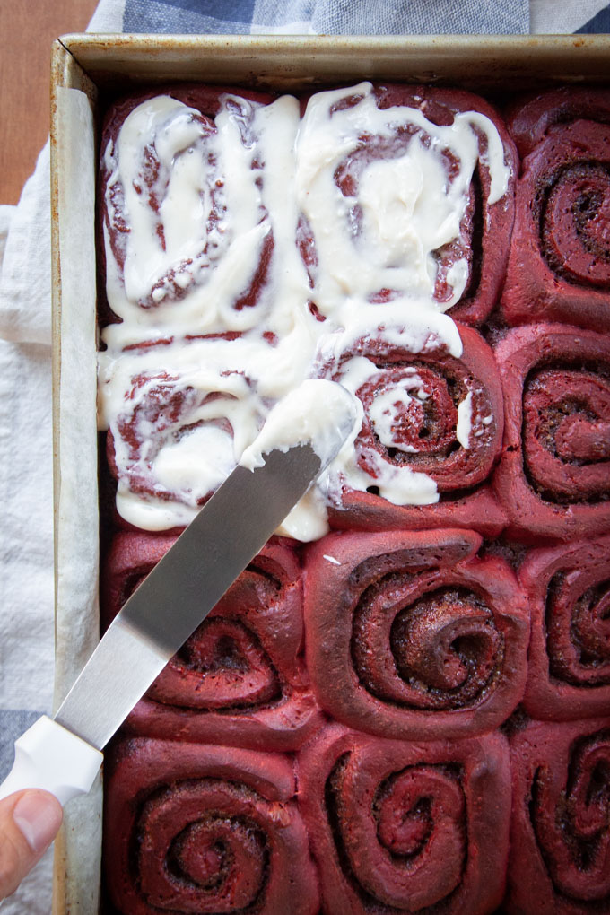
> Camera-to-red velvet cinnamon roll at pixel 185,211 range? Tell me briefly.
Roughly 38.4 cm from the viewpoint.
> Guess the length of the red velvet cinnamon roll at pixel 185,211. Answer in a sentence.
That's around 8.5 cm.
